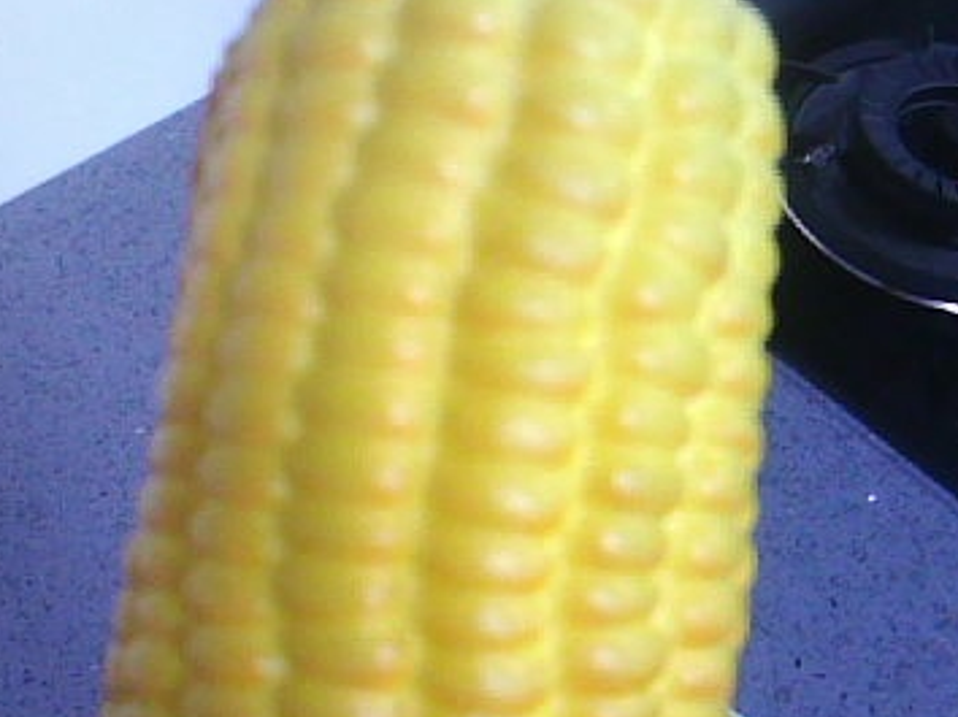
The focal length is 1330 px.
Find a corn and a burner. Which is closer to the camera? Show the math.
Corn: at (423, 661), depth ≈ 8.2 cm
Burner: at (945, 174), depth ≈ 61.9 cm
Comparison: 8.2 < 61.9
Closer: corn
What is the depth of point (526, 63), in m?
0.08
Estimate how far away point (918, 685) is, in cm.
51.1
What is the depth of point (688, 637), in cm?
9.0
